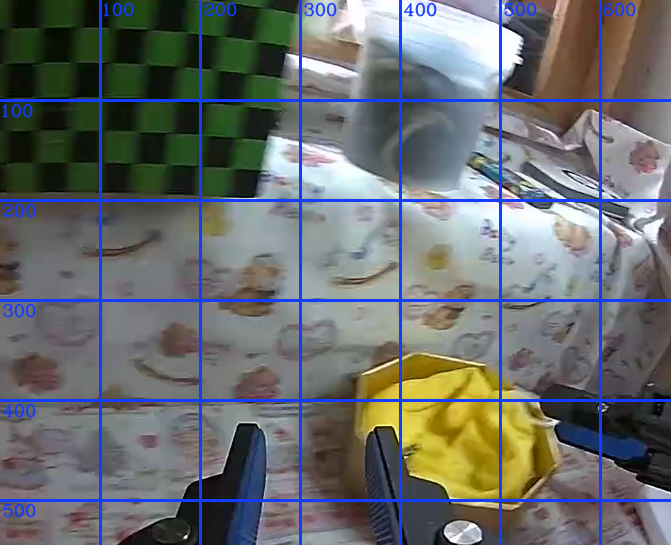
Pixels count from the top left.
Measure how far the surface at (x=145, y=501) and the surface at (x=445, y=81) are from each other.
26.3 centimetres
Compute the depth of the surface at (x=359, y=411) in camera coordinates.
26.2 centimetres
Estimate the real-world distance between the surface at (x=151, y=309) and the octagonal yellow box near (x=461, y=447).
18.8 centimetres
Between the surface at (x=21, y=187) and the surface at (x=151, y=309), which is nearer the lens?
the surface at (x=21, y=187)
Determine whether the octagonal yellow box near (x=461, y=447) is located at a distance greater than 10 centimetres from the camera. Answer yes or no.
yes
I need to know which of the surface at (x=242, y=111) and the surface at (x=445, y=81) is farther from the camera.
the surface at (x=445, y=81)
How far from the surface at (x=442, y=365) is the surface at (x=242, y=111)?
21.0 centimetres
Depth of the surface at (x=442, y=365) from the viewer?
31.3 centimetres
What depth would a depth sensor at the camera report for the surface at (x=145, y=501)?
20.8 centimetres
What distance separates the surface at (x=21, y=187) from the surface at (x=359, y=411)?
20.2 centimetres
